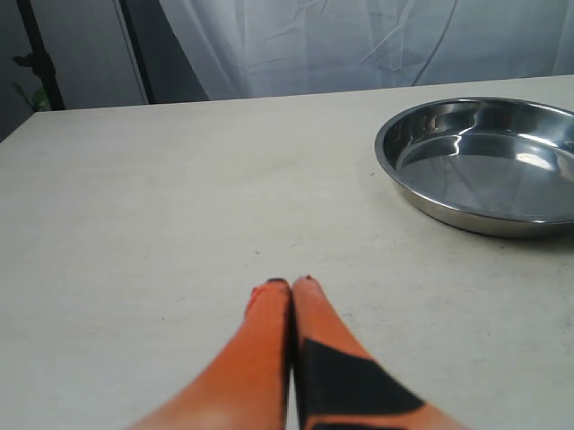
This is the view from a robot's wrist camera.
**Question:** How far is point (82, 81) from where the picture was taken in inches?
**Answer:** About 40.9 in

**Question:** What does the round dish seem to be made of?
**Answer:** It seems to be made of metal, such as stainless steel.

**Question:** Looking at this photo, what's the depth of point (552, 296) in inches?
**Answer:** About 13.4 in

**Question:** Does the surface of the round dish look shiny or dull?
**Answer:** It looks shiny, with bright reflections on it.

**Question:** Would you say the steel bowl at (489, 160) lies more than 30 in from where the camera is?
**Answer:** No

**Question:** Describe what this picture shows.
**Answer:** A round silver dish sits on the right side of a pale tabletop, with an orange and black gripper in front and grey sheeting behind the table.

